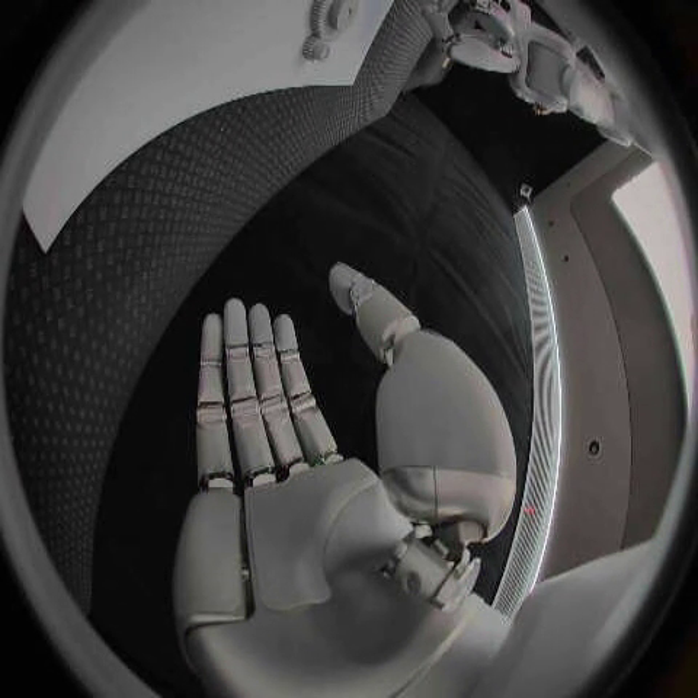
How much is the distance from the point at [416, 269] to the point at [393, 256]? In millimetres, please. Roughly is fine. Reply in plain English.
Somewhere around 122 millimeters.

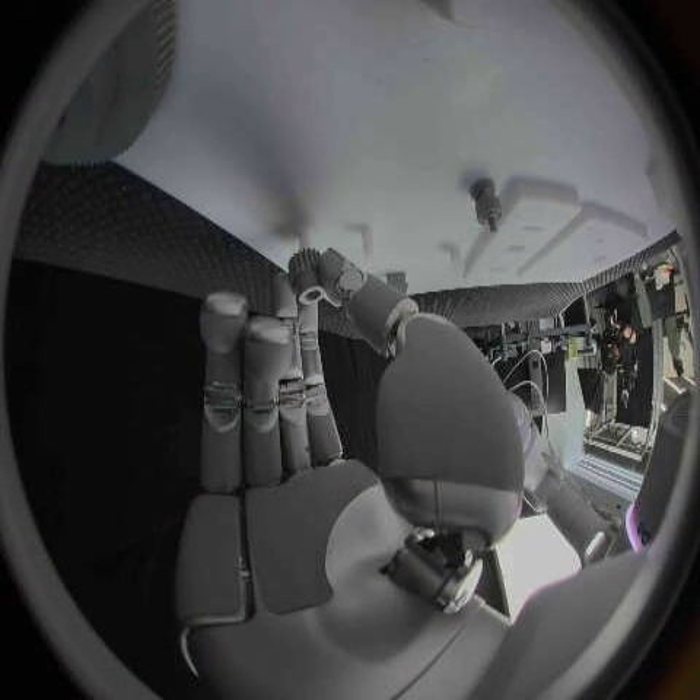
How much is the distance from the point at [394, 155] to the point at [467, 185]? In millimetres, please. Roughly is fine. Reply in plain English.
Somewhere around 44 millimeters.

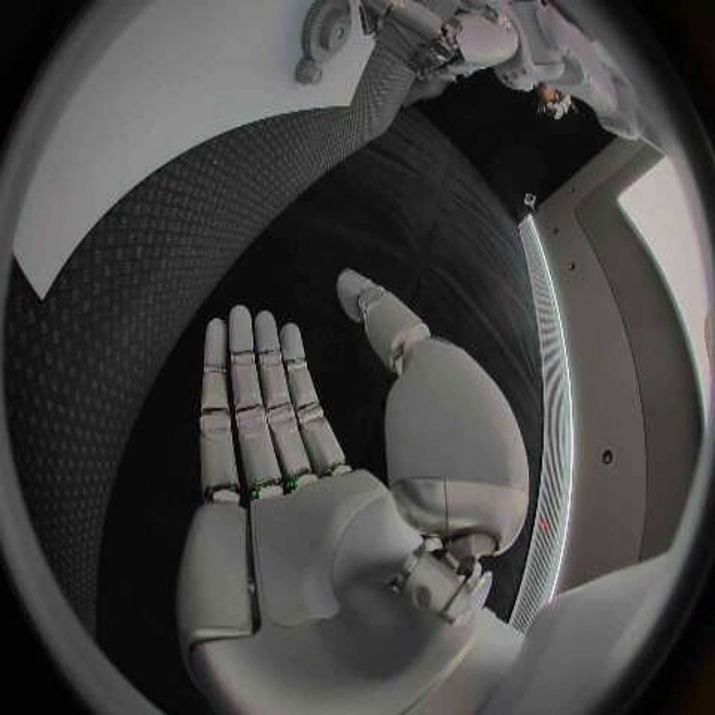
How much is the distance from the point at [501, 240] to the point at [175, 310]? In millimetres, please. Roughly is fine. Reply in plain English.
Somewhere around 1951 millimeters.

